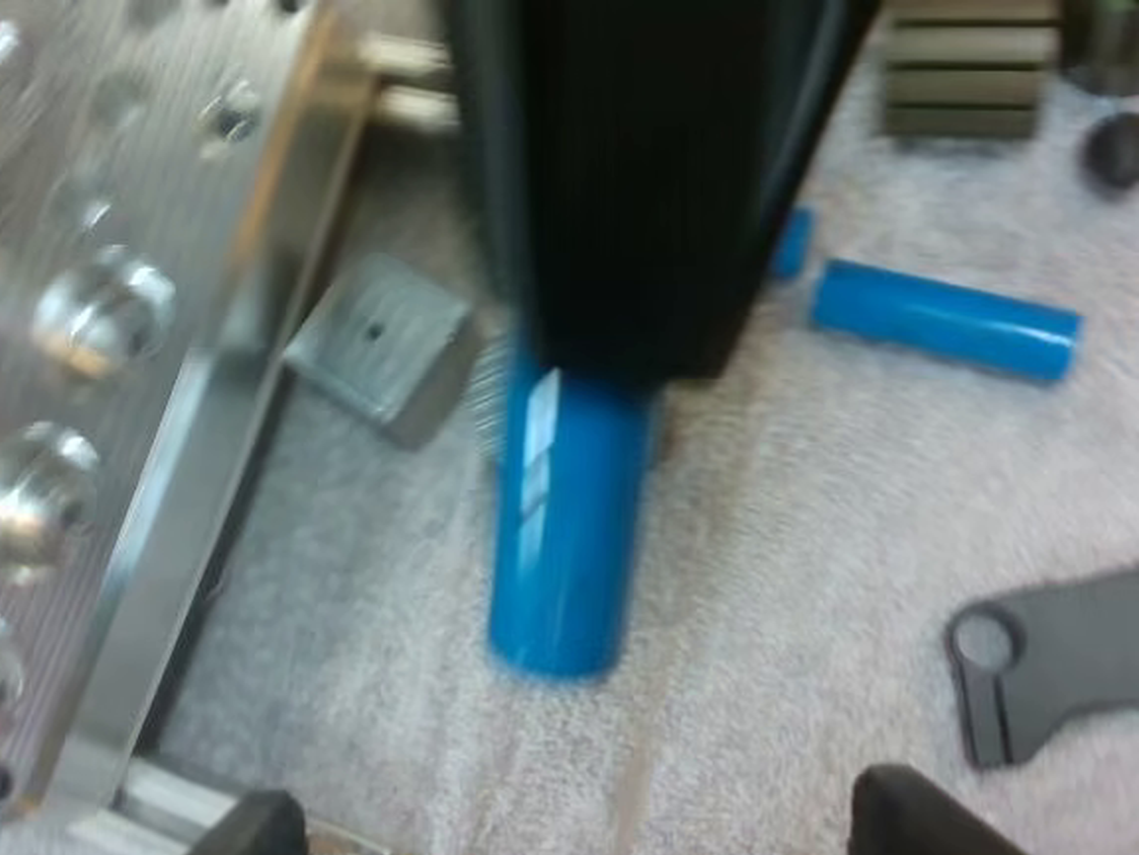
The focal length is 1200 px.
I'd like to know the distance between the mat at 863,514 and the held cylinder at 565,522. Approximately 19.8 centimetres.
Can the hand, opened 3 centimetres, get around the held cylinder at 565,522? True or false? true
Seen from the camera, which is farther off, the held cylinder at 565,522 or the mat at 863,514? The mat is deeper.
